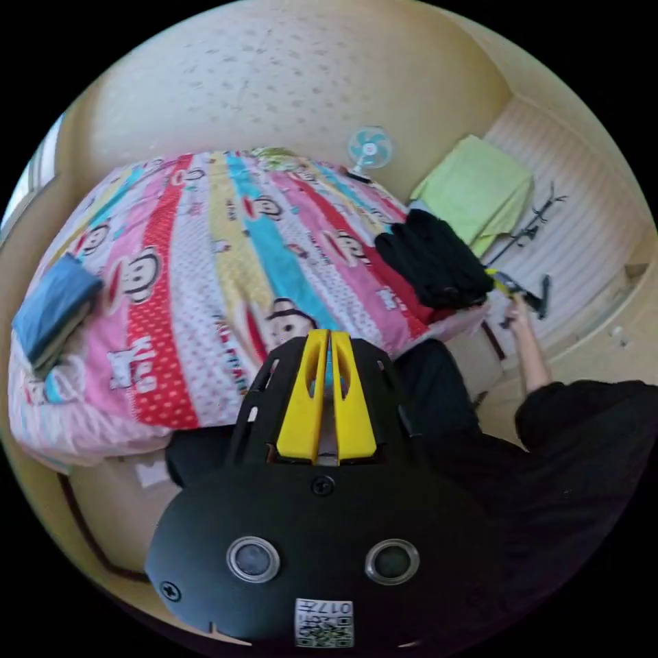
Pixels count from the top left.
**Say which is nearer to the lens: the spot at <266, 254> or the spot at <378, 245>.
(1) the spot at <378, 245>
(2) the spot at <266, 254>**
(2)

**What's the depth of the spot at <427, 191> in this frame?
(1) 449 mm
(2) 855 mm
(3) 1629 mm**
(3)

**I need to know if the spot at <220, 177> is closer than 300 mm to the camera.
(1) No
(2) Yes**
(1)

